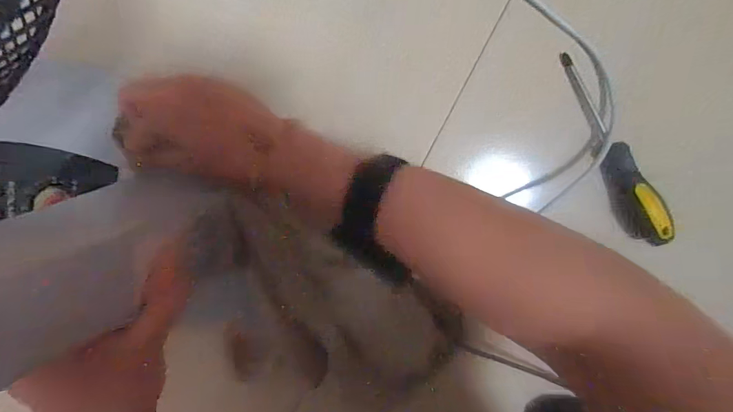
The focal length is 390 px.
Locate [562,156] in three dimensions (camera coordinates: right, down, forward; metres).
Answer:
(0.195, -0.049, 0.392)

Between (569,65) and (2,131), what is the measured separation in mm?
473

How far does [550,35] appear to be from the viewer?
36.3 centimetres

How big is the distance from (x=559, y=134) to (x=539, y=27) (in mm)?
102

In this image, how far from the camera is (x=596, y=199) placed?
38.2 centimetres

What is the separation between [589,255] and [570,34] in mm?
231

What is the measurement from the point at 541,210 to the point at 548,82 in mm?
131

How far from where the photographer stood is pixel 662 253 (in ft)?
1.20

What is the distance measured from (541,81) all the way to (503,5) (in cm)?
8.0

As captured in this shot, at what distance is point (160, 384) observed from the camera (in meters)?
0.29

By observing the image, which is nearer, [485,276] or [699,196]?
[485,276]

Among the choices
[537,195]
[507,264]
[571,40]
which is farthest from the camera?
[537,195]

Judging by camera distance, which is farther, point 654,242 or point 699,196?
point 654,242

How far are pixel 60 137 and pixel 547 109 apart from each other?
17.19 inches

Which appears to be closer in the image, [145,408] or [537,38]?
[145,408]

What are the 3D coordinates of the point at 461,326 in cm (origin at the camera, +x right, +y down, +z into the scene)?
(6.7, 8.5, 28.0)

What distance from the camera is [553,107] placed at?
0.38 meters

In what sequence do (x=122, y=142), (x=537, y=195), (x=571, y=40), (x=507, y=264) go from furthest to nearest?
(x=537, y=195) → (x=571, y=40) → (x=122, y=142) → (x=507, y=264)

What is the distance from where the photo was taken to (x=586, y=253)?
226 mm

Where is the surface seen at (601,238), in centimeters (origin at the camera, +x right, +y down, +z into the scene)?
(23.5, 3.2, 39.4)

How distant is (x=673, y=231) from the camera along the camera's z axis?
0.35 m

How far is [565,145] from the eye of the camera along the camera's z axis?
387 millimetres

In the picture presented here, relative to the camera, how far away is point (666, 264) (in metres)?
0.36
